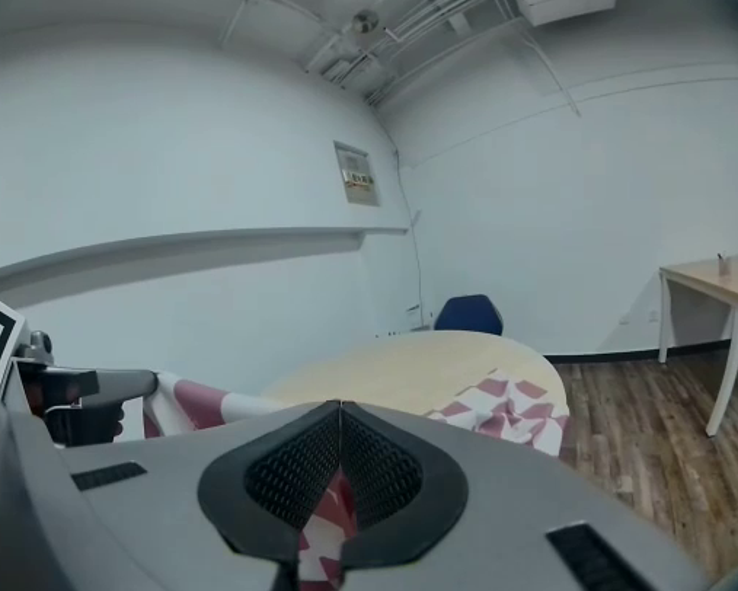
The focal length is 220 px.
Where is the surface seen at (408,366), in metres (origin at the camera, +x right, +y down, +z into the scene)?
(0.142, 0.251, 0.767)

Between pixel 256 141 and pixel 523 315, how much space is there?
2335 millimetres

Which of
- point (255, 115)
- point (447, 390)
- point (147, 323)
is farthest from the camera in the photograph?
point (255, 115)

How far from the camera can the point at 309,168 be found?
126.3 cm

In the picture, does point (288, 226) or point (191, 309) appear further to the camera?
point (288, 226)

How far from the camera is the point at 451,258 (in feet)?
6.584

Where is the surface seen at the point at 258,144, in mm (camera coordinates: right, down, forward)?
(-605, -848, 998)

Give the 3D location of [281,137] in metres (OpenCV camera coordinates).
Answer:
(-0.518, -0.971, 1.112)

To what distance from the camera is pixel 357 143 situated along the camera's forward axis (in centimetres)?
166.1

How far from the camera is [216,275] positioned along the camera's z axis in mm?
945

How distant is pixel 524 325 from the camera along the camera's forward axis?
5.702 feet

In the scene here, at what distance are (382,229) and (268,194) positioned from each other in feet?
3.260

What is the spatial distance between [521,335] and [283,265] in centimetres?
201.7

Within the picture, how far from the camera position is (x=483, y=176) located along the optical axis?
165.2cm

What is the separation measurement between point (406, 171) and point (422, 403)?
7.099 ft

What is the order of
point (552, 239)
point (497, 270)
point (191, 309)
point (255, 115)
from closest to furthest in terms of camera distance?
point (191, 309) < point (255, 115) < point (552, 239) < point (497, 270)

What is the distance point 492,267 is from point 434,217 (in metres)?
0.699

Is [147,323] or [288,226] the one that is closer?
[147,323]

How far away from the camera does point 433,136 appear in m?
1.791

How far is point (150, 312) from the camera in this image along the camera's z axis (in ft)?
2.293

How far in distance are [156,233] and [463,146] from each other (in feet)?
7.392

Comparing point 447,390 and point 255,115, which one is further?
point 255,115

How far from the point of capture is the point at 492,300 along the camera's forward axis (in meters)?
1.870
